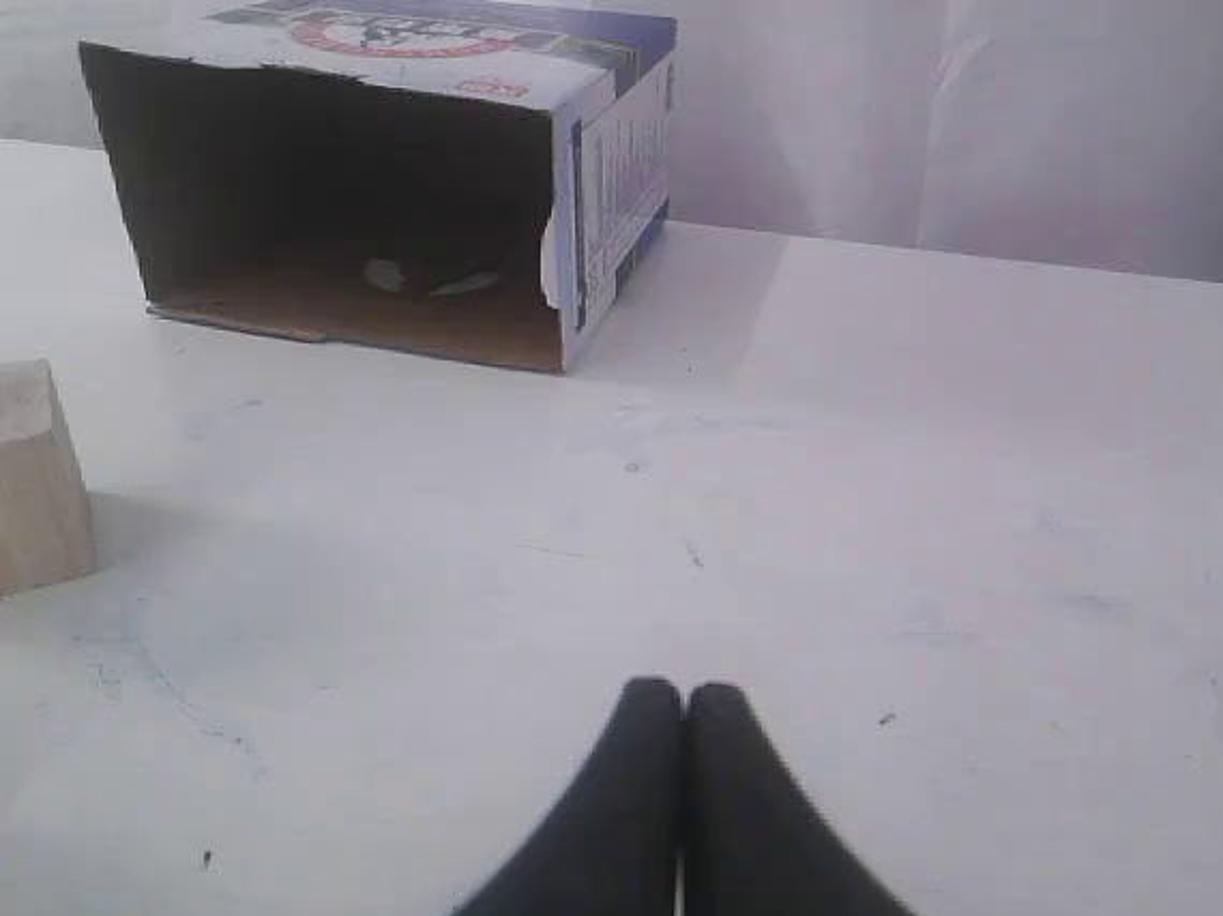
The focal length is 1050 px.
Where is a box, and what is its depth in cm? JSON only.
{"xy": [385, 185], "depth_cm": 70.4}
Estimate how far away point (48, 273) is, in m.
0.61
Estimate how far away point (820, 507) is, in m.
0.45
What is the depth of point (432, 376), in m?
0.53
